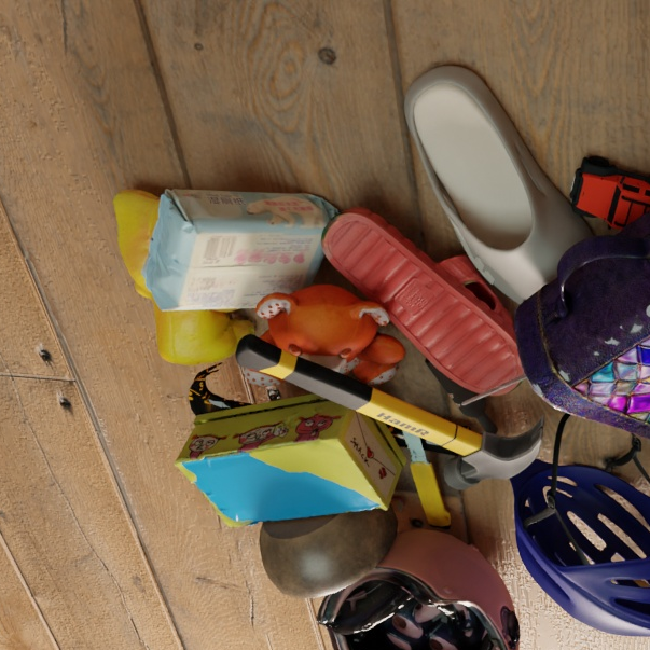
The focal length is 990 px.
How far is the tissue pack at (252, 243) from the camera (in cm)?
96.0
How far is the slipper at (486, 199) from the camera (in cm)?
89.5
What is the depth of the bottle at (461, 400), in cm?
106.0
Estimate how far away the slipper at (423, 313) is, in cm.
97.6
